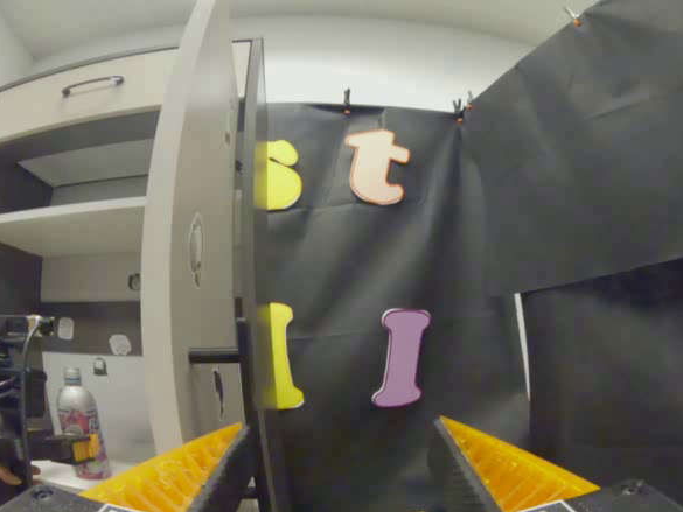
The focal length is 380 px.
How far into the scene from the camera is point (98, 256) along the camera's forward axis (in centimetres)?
60.3

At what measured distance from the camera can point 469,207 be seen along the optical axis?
3.400 ft

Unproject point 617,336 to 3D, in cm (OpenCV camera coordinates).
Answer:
(53.7, 16.6, 56.3)

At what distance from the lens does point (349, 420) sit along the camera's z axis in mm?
880

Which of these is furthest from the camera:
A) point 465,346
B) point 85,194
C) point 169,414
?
point 465,346

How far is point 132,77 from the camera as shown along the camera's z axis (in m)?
0.459

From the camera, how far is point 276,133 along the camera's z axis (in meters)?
1.051

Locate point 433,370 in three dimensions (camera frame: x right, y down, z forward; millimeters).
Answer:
(248, 343, 935)

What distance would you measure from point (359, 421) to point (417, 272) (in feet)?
1.560

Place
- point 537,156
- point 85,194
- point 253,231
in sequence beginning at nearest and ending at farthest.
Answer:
point 253,231, point 85,194, point 537,156

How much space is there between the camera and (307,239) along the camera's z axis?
3.220ft

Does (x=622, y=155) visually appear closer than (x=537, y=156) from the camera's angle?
Yes

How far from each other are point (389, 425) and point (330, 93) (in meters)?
1.173

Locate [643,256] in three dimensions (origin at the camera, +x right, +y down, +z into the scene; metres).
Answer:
(0.540, -0.011, 0.503)

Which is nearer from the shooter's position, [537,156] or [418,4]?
[537,156]

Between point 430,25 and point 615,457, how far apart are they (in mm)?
2488

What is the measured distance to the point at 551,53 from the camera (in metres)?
0.679

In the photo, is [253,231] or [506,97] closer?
[253,231]

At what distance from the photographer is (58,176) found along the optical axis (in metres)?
0.599

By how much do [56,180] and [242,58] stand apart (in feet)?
1.604

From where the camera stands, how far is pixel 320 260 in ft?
3.174

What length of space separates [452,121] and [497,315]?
70.2 cm

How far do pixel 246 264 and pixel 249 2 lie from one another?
2087 millimetres
